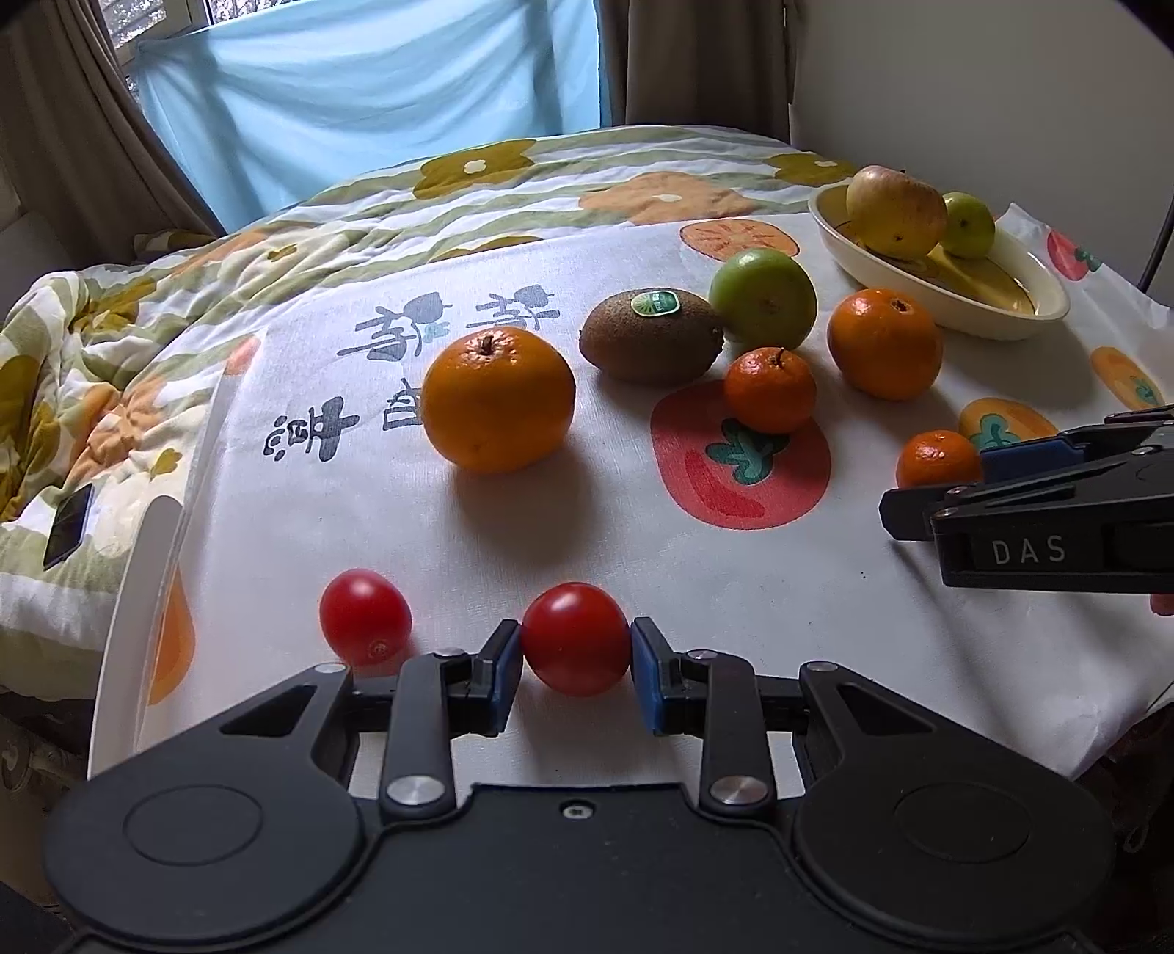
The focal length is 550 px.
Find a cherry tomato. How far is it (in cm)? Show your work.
Position in the image: (577, 638)
Edges: (576, 582), (576, 696)
Apparent size = 696 - 582 = 114 px
Real size ≈ 3.2 cm
Distance from the camera = focal length · real size / apparent size = 550 · 3.2 / 114 = 15.4 cm
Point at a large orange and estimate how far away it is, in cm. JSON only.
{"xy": [498, 395], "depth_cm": 19.1}
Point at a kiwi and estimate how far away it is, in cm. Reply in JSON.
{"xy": [651, 335], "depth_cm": 22.4}
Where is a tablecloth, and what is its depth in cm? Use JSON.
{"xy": [660, 558], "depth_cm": 19.2}
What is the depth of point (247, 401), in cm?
27.7
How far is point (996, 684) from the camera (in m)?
0.144
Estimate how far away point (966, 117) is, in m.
0.656
